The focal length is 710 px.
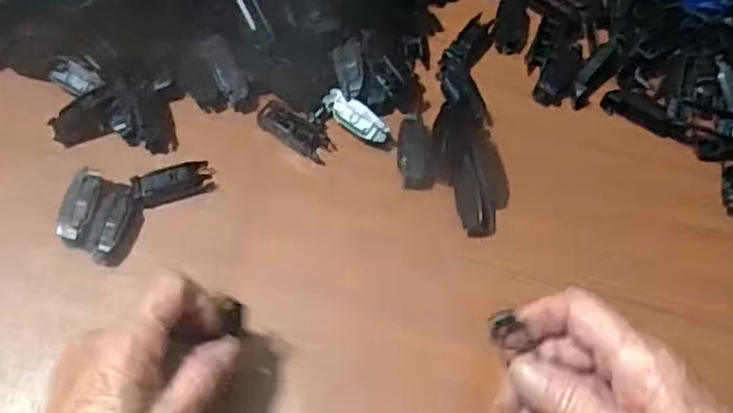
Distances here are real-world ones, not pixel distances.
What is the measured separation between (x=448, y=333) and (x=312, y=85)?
183 mm

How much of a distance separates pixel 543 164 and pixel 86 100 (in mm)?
297

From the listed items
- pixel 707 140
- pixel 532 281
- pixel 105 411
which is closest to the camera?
pixel 105 411

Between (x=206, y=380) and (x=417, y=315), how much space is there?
141 mm

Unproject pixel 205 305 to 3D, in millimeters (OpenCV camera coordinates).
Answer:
(-79, 48, 339)

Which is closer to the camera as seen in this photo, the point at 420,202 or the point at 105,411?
the point at 105,411

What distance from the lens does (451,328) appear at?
1.356 feet

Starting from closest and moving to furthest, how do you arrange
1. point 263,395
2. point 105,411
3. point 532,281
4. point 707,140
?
point 105,411 → point 263,395 → point 532,281 → point 707,140

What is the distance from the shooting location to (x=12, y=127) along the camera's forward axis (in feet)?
1.516

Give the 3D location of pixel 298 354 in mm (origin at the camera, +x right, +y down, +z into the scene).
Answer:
(-39, 85, 400)

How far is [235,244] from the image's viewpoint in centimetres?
42.8

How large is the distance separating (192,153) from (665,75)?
0.325 metres

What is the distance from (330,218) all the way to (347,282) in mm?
45

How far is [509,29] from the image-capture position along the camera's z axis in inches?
20.08

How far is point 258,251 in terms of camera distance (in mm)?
427

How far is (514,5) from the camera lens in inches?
20.24

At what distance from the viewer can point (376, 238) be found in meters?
0.439

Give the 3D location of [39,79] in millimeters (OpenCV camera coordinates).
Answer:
(-221, -86, 468)

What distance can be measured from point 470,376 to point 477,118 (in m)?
0.165

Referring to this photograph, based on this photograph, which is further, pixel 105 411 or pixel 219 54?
pixel 219 54

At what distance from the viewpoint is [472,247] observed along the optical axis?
0.443 metres

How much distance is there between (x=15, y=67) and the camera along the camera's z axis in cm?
47.1

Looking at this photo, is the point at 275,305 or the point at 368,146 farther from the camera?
the point at 368,146
